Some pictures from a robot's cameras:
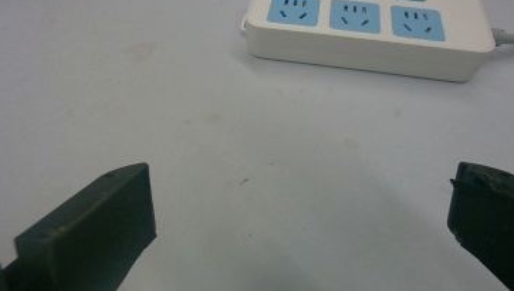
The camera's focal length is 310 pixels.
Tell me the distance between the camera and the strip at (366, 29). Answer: ~20.3 cm
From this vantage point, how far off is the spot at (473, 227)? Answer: ~7.9 cm
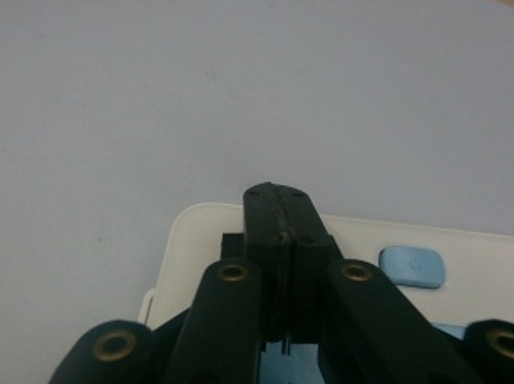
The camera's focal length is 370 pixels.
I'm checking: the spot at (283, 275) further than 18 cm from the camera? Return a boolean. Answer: False
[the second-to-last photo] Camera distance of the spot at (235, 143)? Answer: ~19.2 cm
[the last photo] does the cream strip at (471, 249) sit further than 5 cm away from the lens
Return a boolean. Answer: True
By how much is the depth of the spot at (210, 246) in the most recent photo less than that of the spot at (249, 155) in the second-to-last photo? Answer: 8.1 cm
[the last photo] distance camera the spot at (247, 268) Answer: ~7.2 cm
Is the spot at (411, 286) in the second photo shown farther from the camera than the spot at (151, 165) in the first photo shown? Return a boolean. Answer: False
